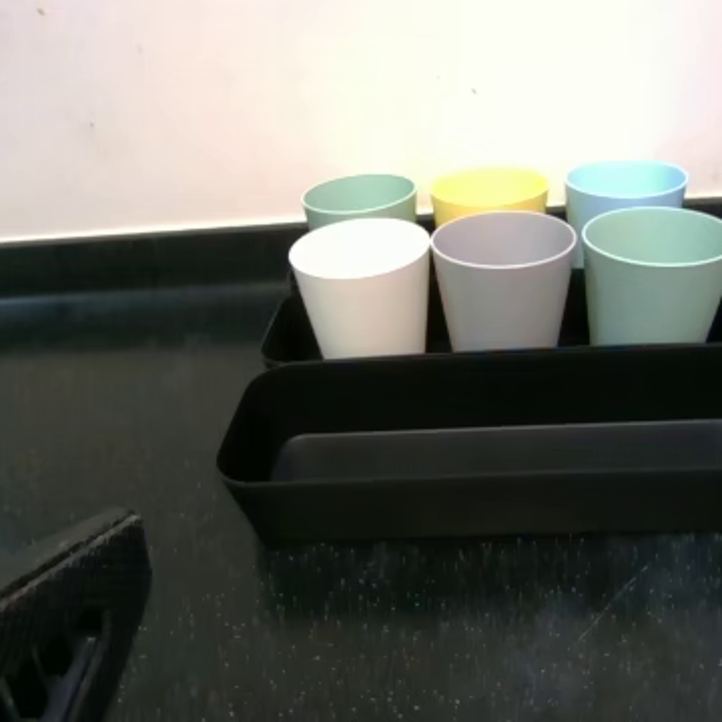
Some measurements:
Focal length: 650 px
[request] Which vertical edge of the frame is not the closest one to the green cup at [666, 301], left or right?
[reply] left
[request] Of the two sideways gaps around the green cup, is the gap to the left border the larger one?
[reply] yes
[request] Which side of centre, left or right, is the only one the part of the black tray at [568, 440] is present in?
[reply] right
